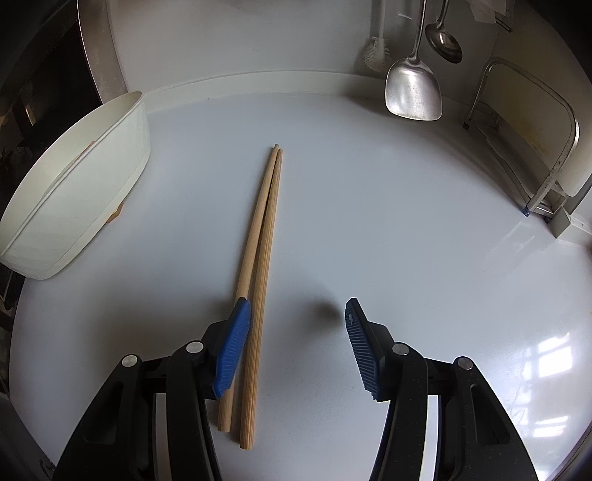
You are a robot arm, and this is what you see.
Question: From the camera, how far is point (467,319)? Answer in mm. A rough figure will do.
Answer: 121 mm

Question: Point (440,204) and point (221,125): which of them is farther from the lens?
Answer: Point (221,125)

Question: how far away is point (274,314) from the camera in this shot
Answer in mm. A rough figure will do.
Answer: 129 mm

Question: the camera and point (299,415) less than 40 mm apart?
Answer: No

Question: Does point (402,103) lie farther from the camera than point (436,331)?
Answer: Yes

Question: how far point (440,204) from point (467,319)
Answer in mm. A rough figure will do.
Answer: 107 mm

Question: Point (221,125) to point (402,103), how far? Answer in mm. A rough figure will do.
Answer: 244 mm

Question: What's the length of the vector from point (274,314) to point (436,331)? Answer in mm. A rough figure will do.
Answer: 104 mm

